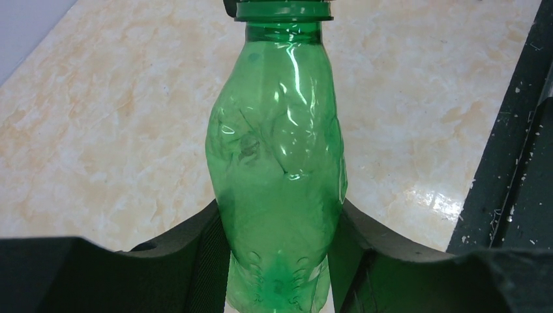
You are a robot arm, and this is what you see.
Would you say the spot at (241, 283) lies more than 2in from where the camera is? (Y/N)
Y

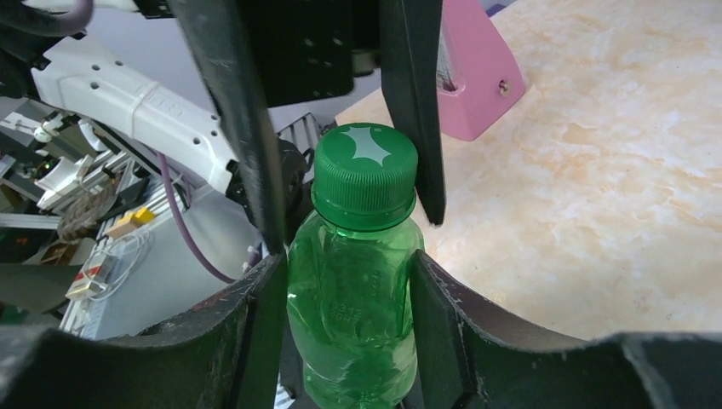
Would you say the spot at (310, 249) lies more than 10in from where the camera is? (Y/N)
N

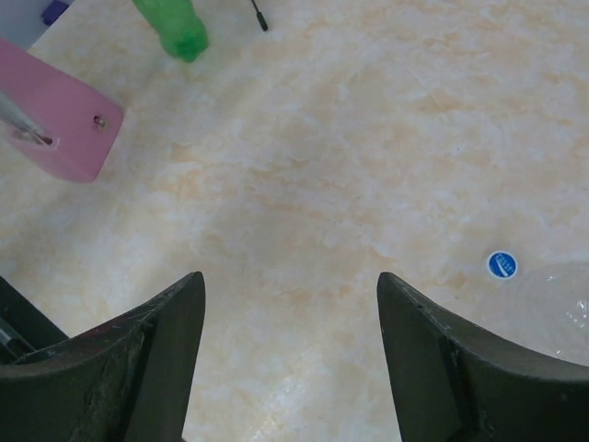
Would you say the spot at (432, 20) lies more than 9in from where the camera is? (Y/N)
Y

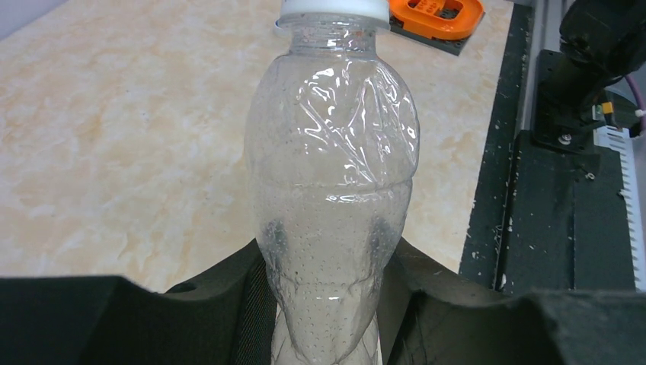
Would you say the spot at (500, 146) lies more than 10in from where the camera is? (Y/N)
Y

